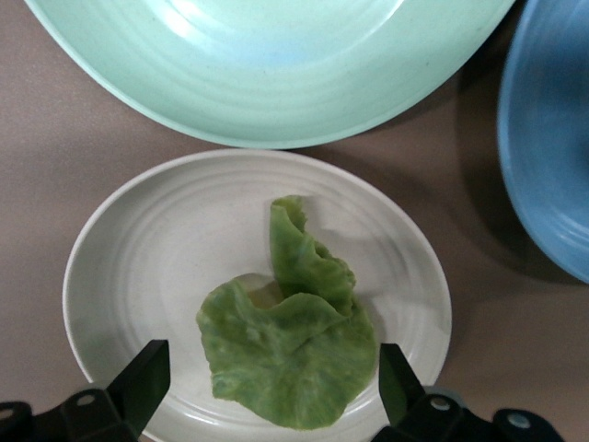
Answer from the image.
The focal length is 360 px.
Prompt: Alignment to the mint-green plate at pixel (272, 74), two components please: lateral and vertical. Report lengths in m.
Response: left by 0.000; up by 0.127

